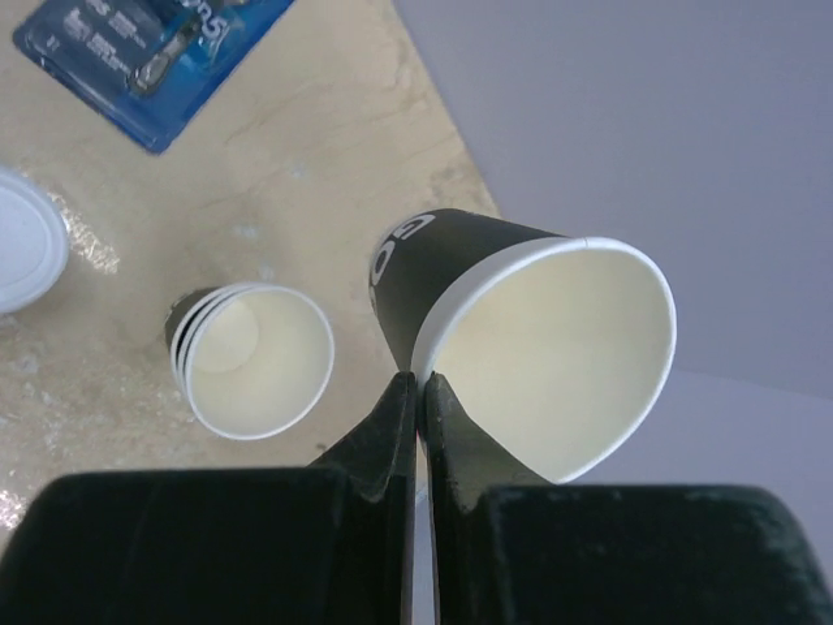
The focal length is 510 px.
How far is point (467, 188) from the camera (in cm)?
56.2
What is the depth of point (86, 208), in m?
0.353
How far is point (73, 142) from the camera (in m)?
0.345
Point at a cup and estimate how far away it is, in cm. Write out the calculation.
Pixel: (548, 328)
Opposite edges: (404, 223), (649, 408)
Apparent size = sqrt((649 - 404)**2 + (408 - 223)**2) = 307 px
Real size ~ 11.7 cm
Depth = focal length * real size / apparent size = 510 * 11.7 / 307 = 19.4 cm
